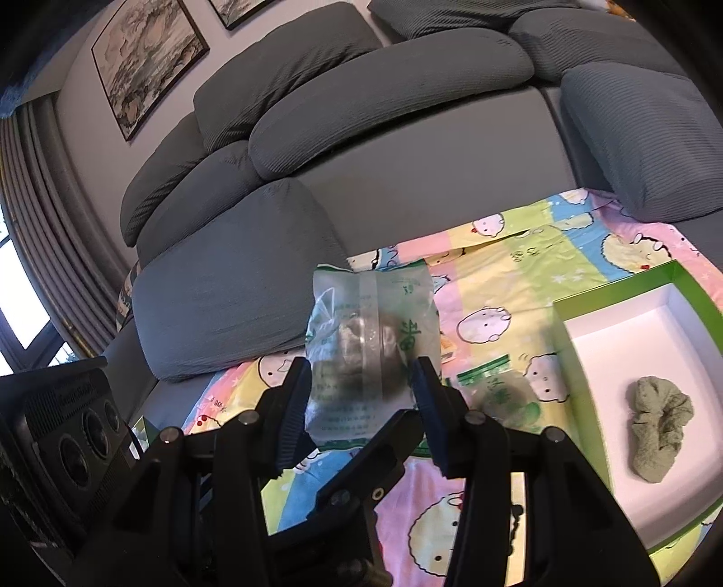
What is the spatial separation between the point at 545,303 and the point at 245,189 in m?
0.691

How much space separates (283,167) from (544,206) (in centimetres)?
60.5

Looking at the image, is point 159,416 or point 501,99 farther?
point 159,416

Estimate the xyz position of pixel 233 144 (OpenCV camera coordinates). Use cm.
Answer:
(-35.7, -41.0, 61.5)

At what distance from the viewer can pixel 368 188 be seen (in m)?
0.600

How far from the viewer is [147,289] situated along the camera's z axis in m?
0.622

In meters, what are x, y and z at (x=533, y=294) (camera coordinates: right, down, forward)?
(0.257, -0.001, 0.365)

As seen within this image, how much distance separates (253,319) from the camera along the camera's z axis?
50.9cm

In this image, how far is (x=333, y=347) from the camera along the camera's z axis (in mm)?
122

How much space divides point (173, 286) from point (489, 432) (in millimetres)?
735

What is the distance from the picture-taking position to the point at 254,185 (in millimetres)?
627

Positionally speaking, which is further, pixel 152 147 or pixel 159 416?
pixel 152 147

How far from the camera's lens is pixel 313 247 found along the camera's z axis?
52.7 centimetres

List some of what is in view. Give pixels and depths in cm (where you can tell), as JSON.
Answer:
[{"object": "crumpled cloth", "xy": [658, 431]}, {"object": "grey sofa", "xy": [407, 181], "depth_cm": 57.4}, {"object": "cartoon blanket", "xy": [479, 289], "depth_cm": 44.4}, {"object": "green-rimmed box", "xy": [565, 325]}, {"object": "bag", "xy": [368, 348], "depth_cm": 11.8}]

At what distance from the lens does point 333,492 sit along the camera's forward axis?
0.238 feet

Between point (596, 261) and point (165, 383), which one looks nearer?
point (596, 261)

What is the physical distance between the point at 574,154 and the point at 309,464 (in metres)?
0.798

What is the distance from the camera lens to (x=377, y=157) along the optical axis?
1.862ft
